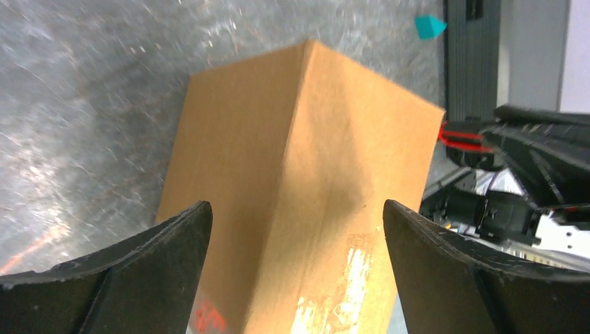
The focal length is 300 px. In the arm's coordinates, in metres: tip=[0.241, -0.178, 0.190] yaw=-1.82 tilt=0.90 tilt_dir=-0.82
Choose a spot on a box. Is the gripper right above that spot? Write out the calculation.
Box: pixel (306, 136)
Going straight down, the gripper lands at: (295, 205)
Gap right in the image ≈ -0.001 m
Gap up in the image ≈ 0.035 m
Image right, in the arm's axes = (cos(yaw), sin(yaw)) = (cos(-1.82), sin(-1.82)) = (-0.247, -0.969)
Image up, in the arm's axes = (-sin(yaw), cos(yaw)) = (0.969, -0.247)
Move = gap right · image right + gap up · image up = -0.001 · (-0.247, -0.969) + 0.035 · (0.969, -0.247) = (0.034, -0.008) m
Goal = tip + move = (0.241, -0.178) + (0.034, -0.008) = (0.275, -0.186) m
Length of the move = √(0.034² + (-0.008)²) = 0.035 m
Lined up (within 0.02 m)? 0.035 ≥ 0.02, so no
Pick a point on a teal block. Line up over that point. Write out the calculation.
Teal block: pixel (431, 26)
Going straight down, the gripper lands at: (295, 205)
Gap right in the image ≈ 0.338 m
Gap up in the image ≈ 0.174 m
Image right, in the arm's axes = (cos(yaw), sin(yaw)) = (cos(-1.82), sin(-1.82)) = (-0.247, -0.969)
Image up, in the arm's axes = (-sin(yaw), cos(yaw)) = (0.969, -0.247)
Move = gap right · image right + gap up · image up = 0.338 · (-0.247, -0.969) + 0.174 · (0.969, -0.247) = (0.085, -0.371) m
Goal = tip + move = (0.241, -0.178) + (0.085, -0.371) = (0.326, -0.549) m
Length of the move = √(0.085² + (-0.371)²) = 0.381 m
Lined up already (within 0.02 m)? 0.381 ≥ 0.02, so no
